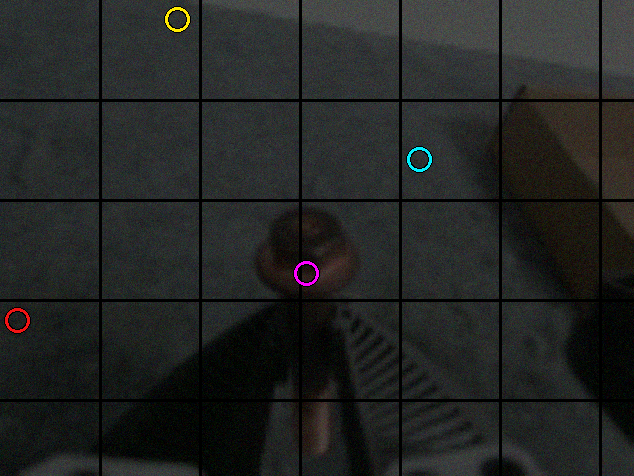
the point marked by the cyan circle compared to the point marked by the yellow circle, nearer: the point marked by the cyan circle
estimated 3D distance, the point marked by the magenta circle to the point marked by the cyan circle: 0.24 m
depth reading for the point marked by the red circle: 0.21 m
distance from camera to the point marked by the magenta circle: 0.11 m
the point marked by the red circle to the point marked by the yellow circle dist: 0.27 m
